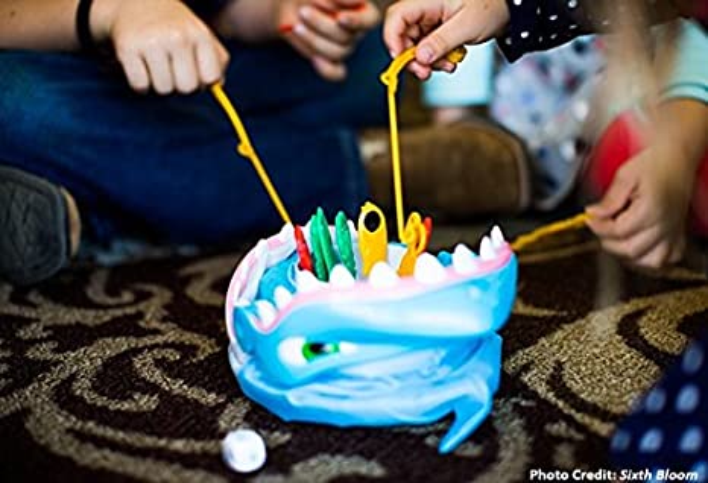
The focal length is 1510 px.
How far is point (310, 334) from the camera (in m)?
0.990
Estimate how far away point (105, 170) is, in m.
1.432
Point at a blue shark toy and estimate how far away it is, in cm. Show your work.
Location: (372, 334)
Edges: (230, 334), (500, 337)
Size in the image = √((500 − 230)² + (337 − 334)²) = 270 px
Actual size ≈ 18.0 cm
Distance = focal length × actual size ÷ size in the image = 1510 × 18.0 ÷ 270 = 100.7 cm
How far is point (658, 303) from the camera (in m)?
1.277
